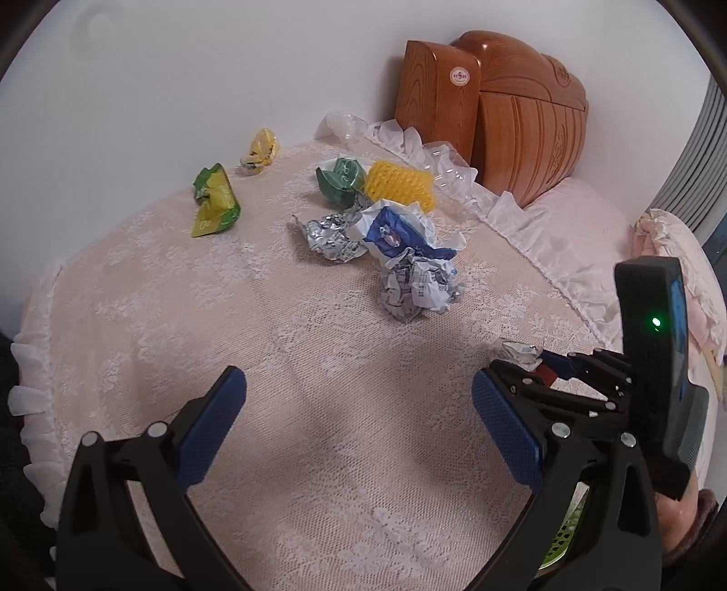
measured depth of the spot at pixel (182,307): 0.229 m
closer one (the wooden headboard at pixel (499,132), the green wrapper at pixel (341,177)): the green wrapper
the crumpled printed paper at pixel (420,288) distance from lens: 0.207 m
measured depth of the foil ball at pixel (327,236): 0.286 m
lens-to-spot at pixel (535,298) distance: 0.262 m
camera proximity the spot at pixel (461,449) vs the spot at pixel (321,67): the spot at pixel (461,449)
